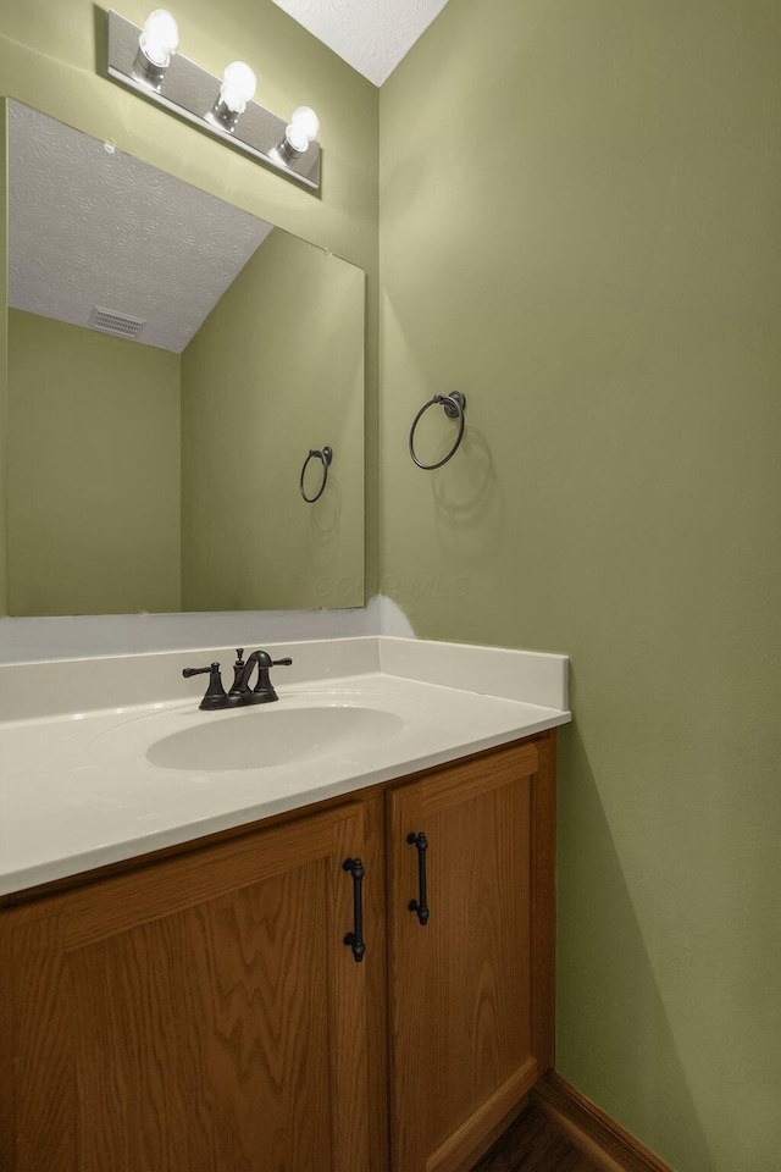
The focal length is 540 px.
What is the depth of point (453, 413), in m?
1.280
